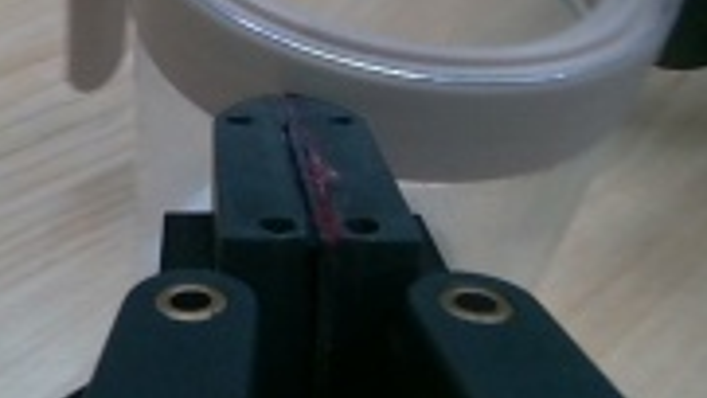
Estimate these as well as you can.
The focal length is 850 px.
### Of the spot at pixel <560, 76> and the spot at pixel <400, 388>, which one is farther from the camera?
spot at pixel <560, 76>

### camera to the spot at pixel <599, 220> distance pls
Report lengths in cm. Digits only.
22.8

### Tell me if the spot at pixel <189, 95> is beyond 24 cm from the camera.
no

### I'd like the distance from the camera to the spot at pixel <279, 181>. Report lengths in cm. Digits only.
9.0

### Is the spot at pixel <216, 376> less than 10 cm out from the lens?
yes

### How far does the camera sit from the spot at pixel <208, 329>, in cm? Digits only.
6.9

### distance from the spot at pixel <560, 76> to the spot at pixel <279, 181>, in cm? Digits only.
5.4

